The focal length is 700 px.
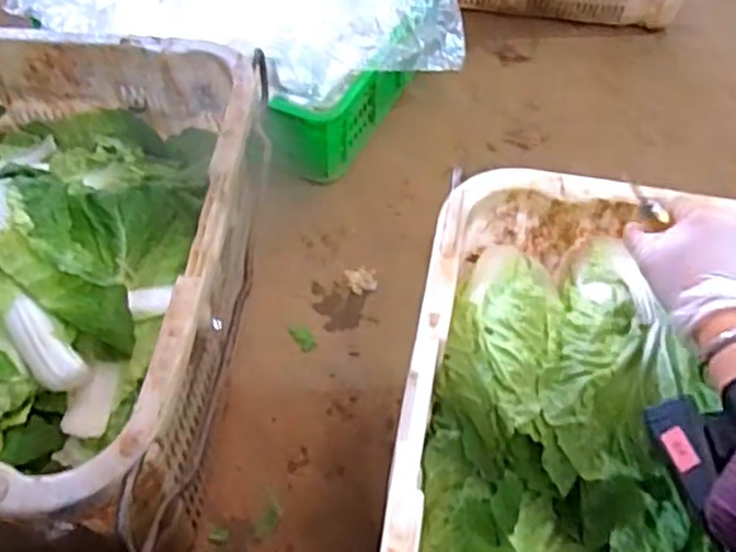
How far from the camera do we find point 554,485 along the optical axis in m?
0.53

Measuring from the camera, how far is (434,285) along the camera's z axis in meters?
0.56

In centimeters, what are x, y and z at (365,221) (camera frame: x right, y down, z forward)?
(-0.4, -8.4, 103.9)

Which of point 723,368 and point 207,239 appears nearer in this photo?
point 723,368

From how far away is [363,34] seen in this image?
1.04 m

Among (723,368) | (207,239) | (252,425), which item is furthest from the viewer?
(252,425)

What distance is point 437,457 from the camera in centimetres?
55.9

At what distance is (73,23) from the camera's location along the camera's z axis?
3.069 ft

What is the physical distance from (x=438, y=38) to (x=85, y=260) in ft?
2.19

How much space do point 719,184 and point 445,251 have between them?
69.3cm

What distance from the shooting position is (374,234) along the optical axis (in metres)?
1.03

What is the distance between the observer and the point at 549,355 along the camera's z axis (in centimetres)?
54.0

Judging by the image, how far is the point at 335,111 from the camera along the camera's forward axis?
3.246 feet

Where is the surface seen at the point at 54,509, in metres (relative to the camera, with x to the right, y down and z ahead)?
(-0.200, 0.146, 0.465)

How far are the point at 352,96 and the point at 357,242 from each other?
8.35 inches

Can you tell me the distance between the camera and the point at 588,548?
0.52 meters

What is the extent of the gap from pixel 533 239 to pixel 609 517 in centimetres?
24.5

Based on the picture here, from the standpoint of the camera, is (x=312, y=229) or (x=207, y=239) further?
(x=312, y=229)

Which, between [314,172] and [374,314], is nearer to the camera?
[374,314]

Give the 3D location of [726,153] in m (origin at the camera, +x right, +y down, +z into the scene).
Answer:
(0.558, -0.193, 1.089)

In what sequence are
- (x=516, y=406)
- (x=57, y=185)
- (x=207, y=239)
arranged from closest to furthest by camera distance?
(x=516, y=406) → (x=207, y=239) → (x=57, y=185)

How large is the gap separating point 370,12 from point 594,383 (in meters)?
0.74

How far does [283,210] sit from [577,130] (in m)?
0.49
